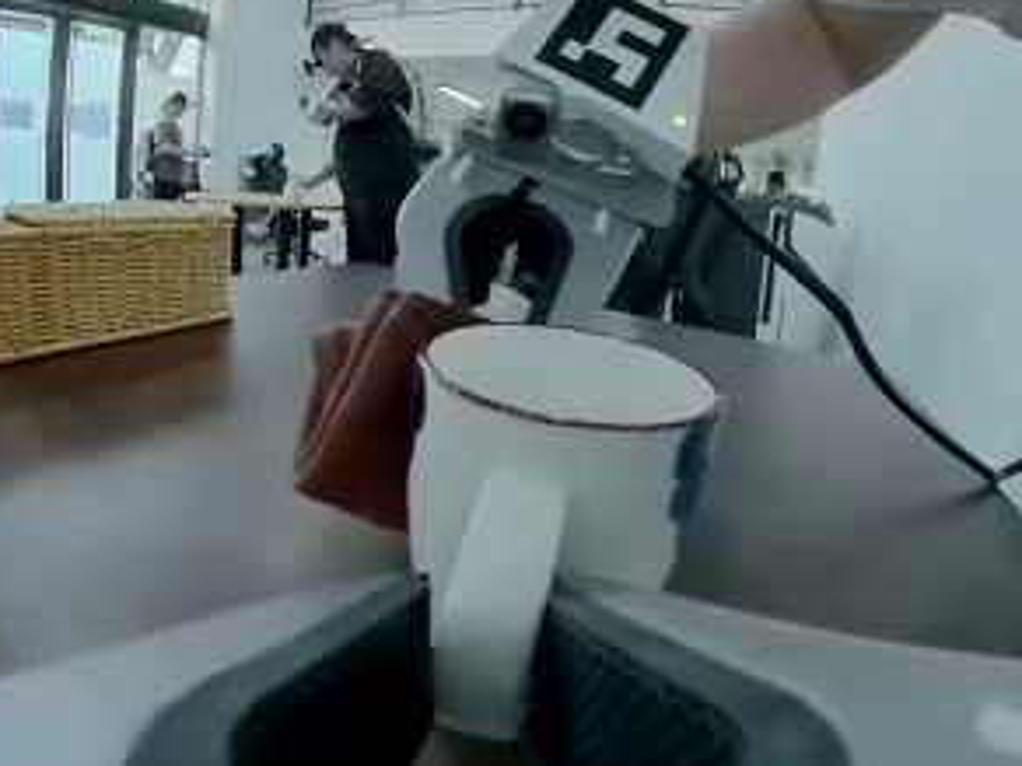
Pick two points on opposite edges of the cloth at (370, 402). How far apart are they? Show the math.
Real size ≈ 6.4 cm
Edge pixels: (335, 507), (407, 295)
Size in the image = √((407 - 335)² + (507 - 295)²) = 224 px
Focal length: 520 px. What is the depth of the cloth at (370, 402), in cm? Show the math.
Distance from the camera = focal length × real size / size in the image = 520 × 6.4 / 224 = 14.9 cm
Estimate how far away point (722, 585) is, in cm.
17.5
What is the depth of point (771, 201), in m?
2.26
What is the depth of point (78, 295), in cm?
33.6
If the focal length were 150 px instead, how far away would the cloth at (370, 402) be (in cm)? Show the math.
Distance from the camera = focal length × real size / size in the image = 150 × 6.4 / 224 = 4.3 cm
